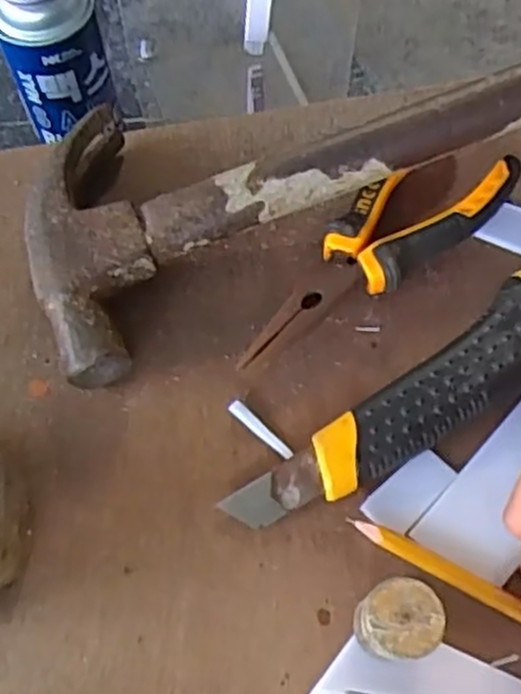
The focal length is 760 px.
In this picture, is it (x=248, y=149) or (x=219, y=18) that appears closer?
(x=248, y=149)

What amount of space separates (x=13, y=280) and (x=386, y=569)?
0.683 feet

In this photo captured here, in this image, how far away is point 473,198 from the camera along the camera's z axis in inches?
13.40

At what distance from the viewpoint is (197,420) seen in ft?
1.066

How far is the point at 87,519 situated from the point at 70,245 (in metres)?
0.116

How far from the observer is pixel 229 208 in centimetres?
32.6

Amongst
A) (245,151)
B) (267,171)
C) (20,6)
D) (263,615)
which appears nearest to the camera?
(263,615)

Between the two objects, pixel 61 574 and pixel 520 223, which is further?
pixel 520 223

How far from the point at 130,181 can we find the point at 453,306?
0.166 m

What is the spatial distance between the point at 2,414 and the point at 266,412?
114mm

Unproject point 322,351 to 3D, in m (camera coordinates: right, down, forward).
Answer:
(0.027, 0.002, 0.337)

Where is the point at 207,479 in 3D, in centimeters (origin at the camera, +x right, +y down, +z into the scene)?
(-2.2, 5.5, 31.4)

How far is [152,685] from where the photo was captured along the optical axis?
284 mm

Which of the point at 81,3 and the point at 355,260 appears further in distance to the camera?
the point at 81,3

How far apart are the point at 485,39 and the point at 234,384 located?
1288 mm

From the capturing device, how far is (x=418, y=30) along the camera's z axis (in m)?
1.393

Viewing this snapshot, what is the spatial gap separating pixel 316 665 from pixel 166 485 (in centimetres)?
9.1

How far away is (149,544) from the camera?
0.304m

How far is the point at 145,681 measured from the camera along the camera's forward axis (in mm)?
285

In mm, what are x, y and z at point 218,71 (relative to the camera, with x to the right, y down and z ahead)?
(-39, -256, 700)

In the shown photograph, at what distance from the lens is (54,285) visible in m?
0.319

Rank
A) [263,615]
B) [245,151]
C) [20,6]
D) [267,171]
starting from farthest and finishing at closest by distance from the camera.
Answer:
1. [20,6]
2. [245,151]
3. [267,171]
4. [263,615]

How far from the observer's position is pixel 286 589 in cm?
29.8
